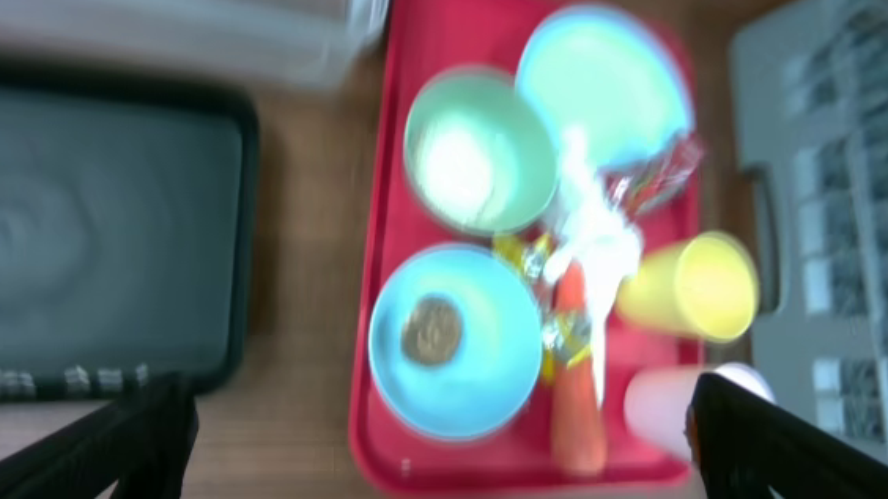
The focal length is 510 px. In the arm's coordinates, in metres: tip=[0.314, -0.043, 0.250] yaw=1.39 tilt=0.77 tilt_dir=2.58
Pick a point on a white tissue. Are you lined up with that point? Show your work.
White tissue: pixel (597, 238)
Where the gripper would land if lowered straight down: (304, 360)
Error right in the picture: about 0.196 m
Error up in the picture: about 0.088 m
Picture right, in the arm's axes = (cos(yaw), sin(yaw)) = (cos(1.39), sin(1.39)) = (0.180, 0.984)
Picture up, in the arm's axes = (-sin(yaw), cos(yaw)) = (-0.984, 0.180)
Move = error right * picture right + error up * picture up = 0.196 * (0.180, 0.984) + 0.088 * (-0.984, 0.180) = (-0.051, 0.209) m
Goal = tip + move = (0.314, -0.043) + (-0.051, 0.209) = (0.263, 0.166) m
Length of the move = sqrt((-0.051)^2 + 0.209^2) = 0.215 m
Lined up (within 0.02 m)? 0.215 >= 0.02, so no
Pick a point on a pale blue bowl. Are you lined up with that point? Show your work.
Pale blue bowl: pixel (454, 399)
Where the gripper would land if lowered straight down: (304, 360)
Error right in the picture: about 0.100 m
Error up in the picture: about -0.025 m
Picture right, in the arm's axes = (cos(yaw), sin(yaw)) = (cos(1.39), sin(1.39)) = (0.180, 0.984)
Picture up, in the arm's axes = (-sin(yaw), cos(yaw)) = (-0.984, 0.180)
Move = error right * picture right + error up * picture up = 0.100 * (0.180, 0.984) + (-0.025) * (-0.984, 0.180) = (0.043, 0.094) m
Goal = tip + move = (0.314, -0.043) + (0.043, 0.094) = (0.357, 0.051) m
Length of the move = sqrt(0.043^2 + 0.094^2) = 0.103 m
Lined up (within 0.02 m)? 0.103 >= 0.02, so no
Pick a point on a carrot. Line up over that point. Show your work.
Carrot: pixel (577, 428)
Where the gripper would land if lowered straight down: (304, 360)
Error right in the picture: about 0.183 m
Error up in the picture: about -0.045 m
Picture right, in the arm's axes = (cos(yaw), sin(yaw)) = (cos(1.39), sin(1.39)) = (0.180, 0.984)
Picture up, in the arm's axes = (-sin(yaw), cos(yaw)) = (-0.984, 0.180)
Move = error right * picture right + error up * picture up = 0.183 * (0.180, 0.984) + (-0.045) * (-0.984, 0.180) = (0.077, 0.172) m
Goal = tip + move = (0.314, -0.043) + (0.077, 0.172) = (0.391, 0.129) m
Length of the move = sqrt(0.077^2 + 0.172^2) = 0.188 m
Lined up to begin with (within 0.02 m)? 0.188 >= 0.02, so no
